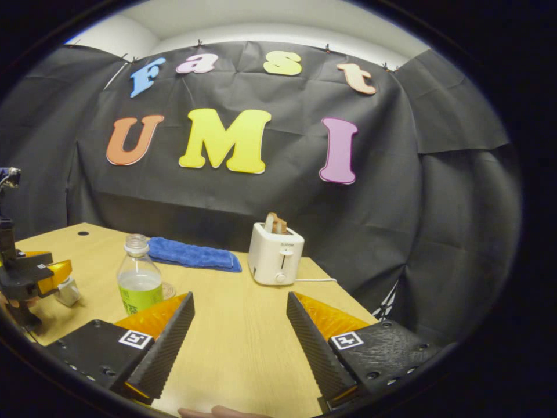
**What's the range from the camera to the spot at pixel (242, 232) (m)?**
Roughly 0.708 m

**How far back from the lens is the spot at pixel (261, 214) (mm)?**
Roughly 702 mm

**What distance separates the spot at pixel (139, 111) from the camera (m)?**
Roughly 0.668 m

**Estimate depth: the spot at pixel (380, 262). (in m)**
Roughly 0.711 m

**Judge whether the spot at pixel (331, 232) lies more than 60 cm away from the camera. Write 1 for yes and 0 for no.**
1

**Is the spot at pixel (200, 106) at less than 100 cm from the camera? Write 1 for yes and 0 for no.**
1

